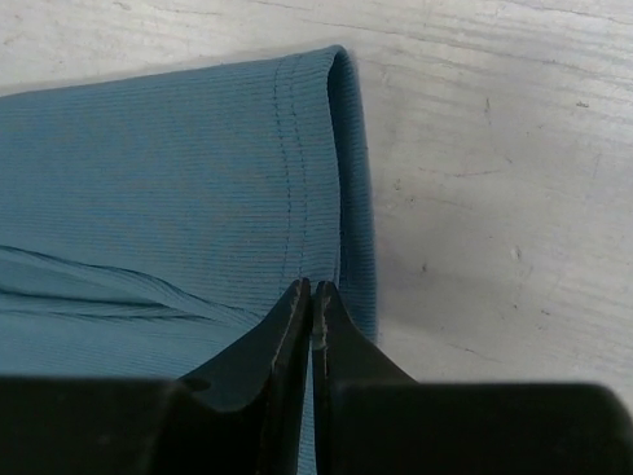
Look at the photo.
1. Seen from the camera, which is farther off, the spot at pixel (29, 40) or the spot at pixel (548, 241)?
The spot at pixel (29, 40)
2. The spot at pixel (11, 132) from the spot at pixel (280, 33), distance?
0.119 m
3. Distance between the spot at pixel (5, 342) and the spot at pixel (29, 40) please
0.139 m
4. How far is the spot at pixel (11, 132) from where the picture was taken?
0.205 m
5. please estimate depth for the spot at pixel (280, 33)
0.166 m
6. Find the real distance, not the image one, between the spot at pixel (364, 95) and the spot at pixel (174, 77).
0.067 m
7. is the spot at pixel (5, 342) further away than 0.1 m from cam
Yes
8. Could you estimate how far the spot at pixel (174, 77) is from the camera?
0.177 m
